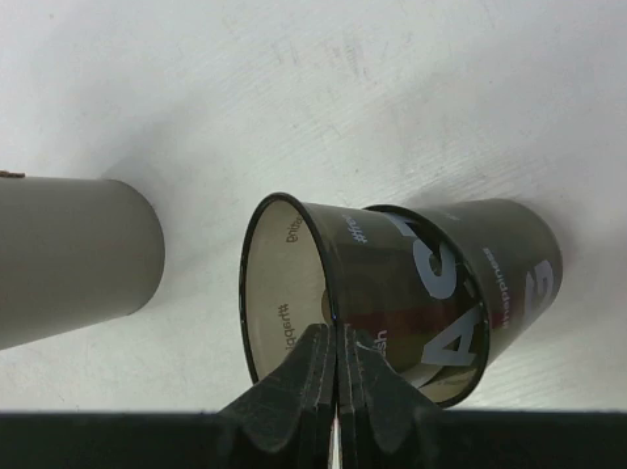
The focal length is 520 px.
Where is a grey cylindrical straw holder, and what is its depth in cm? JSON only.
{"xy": [34, 257], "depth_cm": 28.2}
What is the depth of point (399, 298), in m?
0.157
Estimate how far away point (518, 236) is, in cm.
23.1
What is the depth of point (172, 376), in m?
0.381
